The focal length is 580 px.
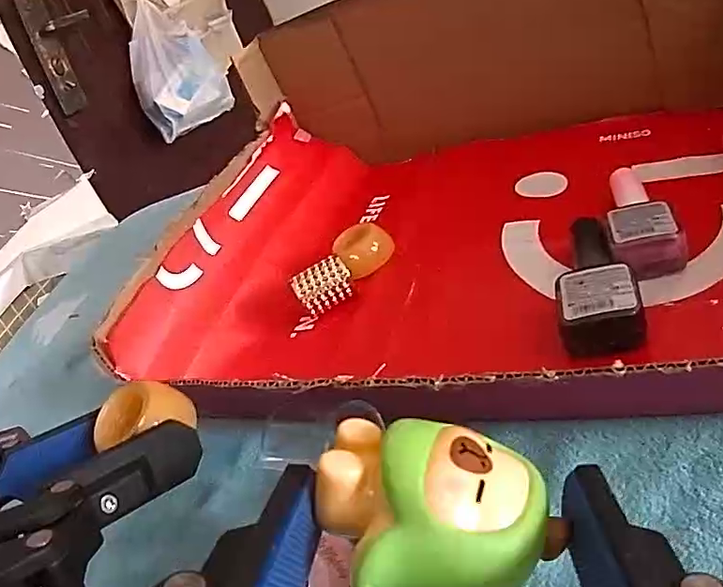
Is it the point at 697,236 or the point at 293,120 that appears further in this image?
the point at 293,120

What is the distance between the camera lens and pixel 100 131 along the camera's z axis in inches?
38.82

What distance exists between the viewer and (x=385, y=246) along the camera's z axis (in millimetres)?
330

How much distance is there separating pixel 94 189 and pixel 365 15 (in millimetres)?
771

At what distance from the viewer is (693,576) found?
0.218ft

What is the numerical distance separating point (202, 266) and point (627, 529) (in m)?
0.320

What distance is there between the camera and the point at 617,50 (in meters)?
0.327

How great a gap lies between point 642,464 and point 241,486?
0.170 meters

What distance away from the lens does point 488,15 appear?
0.348 meters

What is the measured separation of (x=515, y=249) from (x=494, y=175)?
93 mm

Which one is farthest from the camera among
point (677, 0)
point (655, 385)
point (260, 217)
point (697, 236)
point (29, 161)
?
point (29, 161)

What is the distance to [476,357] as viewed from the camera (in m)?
0.241

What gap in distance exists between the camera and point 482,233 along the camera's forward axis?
0.311 metres

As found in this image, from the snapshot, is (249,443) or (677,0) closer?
(249,443)

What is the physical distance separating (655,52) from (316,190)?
0.257 metres

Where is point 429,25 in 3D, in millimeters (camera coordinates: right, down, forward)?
(42, -187, 368)

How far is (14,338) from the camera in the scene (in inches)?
22.16

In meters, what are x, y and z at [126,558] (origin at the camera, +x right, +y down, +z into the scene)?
(-0.117, 0.123, 0.239)

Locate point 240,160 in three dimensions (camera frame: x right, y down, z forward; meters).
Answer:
(-0.088, -0.095, 0.401)

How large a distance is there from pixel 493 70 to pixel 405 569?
1.171 ft

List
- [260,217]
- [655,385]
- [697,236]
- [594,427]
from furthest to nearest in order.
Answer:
[260,217]
[697,236]
[594,427]
[655,385]

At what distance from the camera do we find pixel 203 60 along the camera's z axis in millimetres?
1072

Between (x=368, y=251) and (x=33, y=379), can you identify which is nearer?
(x=368, y=251)
